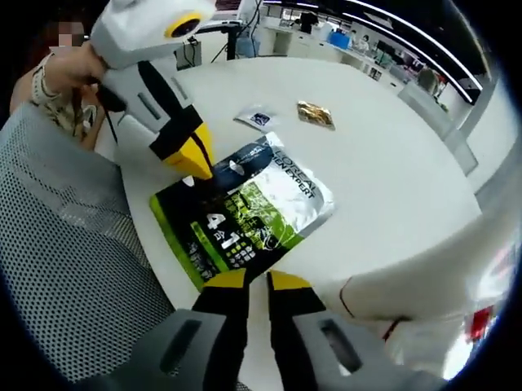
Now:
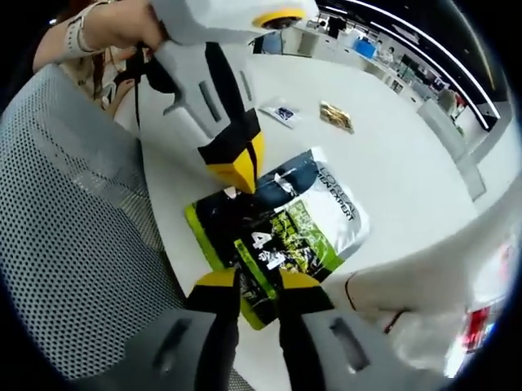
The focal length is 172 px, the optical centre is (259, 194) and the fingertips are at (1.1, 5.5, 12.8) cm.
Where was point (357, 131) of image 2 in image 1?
[338, 127]
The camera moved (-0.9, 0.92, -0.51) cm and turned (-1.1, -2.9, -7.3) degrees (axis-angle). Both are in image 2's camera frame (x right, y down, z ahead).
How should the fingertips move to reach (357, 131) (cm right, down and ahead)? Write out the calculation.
Match in image 1: (338, 127)
Lens distortion: too large to triangulate
Depth by eye ≈ 24.7 cm
Right of the camera ≈ 17.0 cm
Down from the camera ≈ -10.9 cm
From the fingertips = (right, down, depth) - fingertips = (17.0, -10.9, 24.7) - (1.1, 5.5, 12.8) = (15.9, -16.4, 11.9) cm
Is that point where the fingertips would close? no
